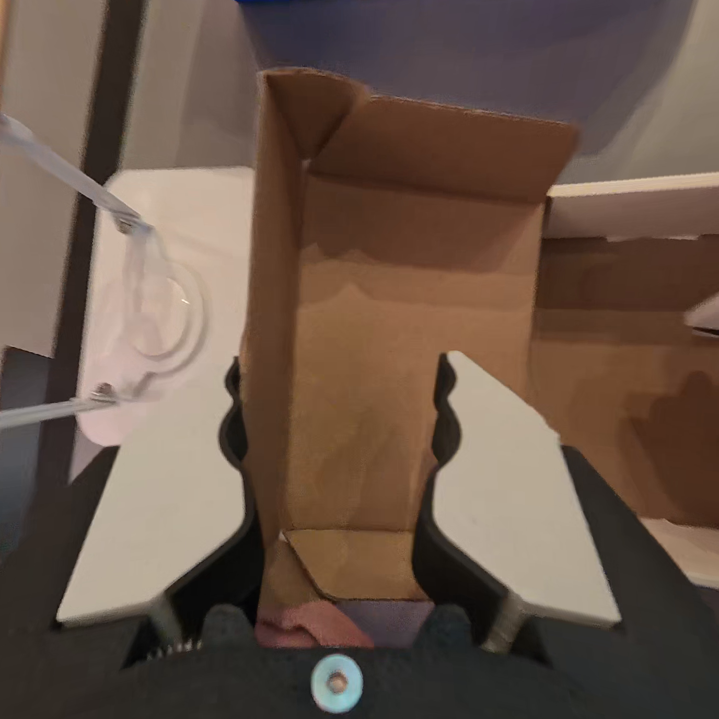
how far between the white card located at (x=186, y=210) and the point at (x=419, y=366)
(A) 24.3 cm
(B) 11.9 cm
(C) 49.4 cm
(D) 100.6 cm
(A)
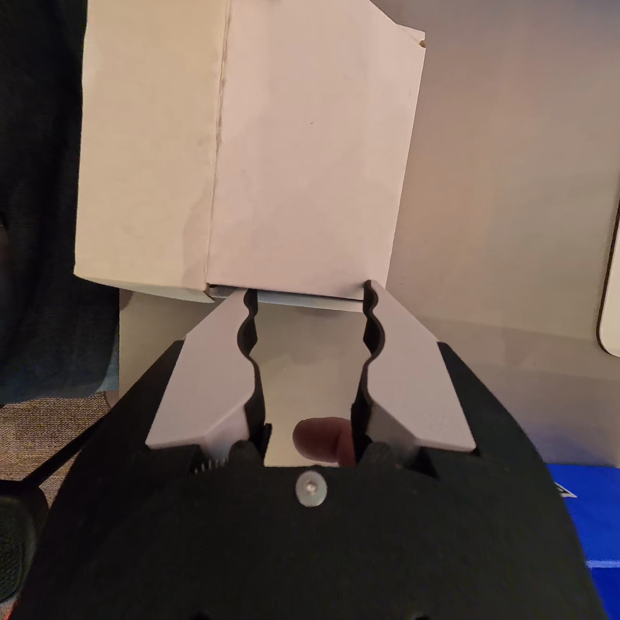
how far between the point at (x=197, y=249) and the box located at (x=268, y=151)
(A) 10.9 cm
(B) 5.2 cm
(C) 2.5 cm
(B)
